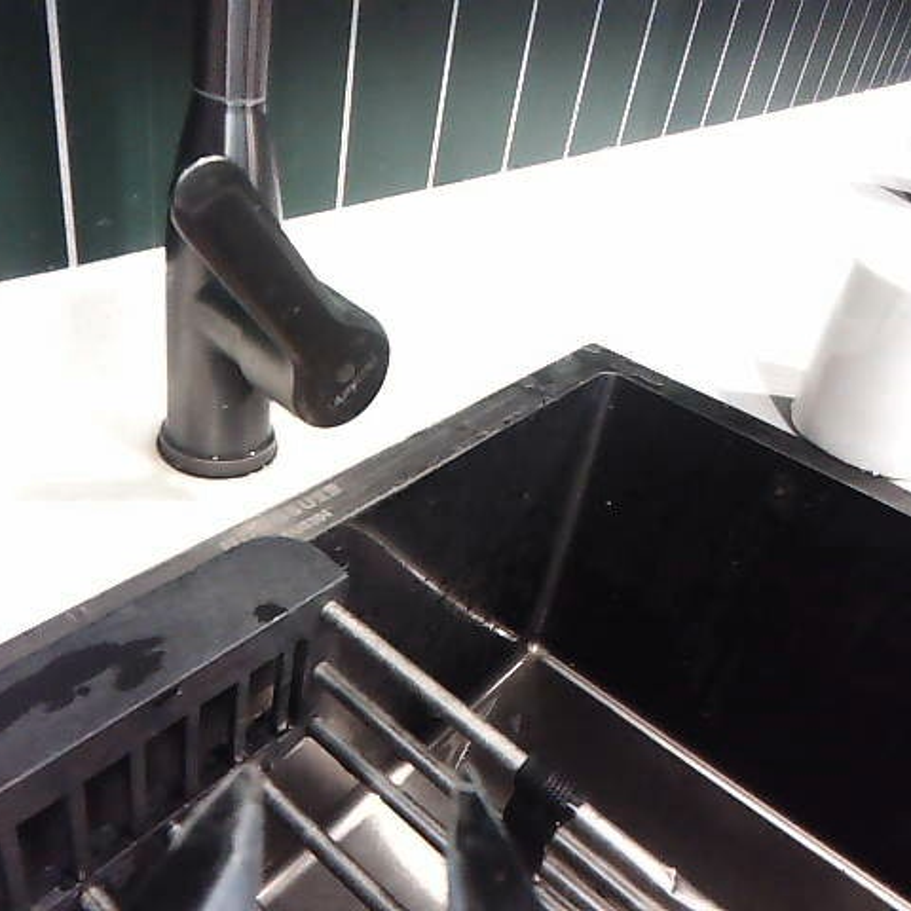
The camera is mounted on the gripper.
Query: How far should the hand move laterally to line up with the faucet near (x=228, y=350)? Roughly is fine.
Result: left 3 inches
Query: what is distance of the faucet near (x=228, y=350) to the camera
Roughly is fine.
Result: 12 inches
